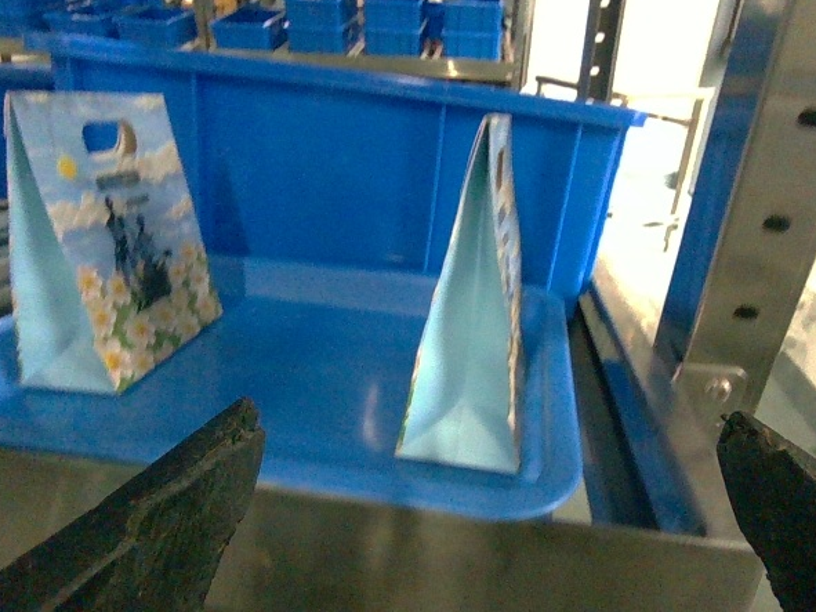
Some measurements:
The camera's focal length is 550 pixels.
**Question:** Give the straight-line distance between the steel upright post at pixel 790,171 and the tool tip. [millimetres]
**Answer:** Estimated at 229 millimetres.

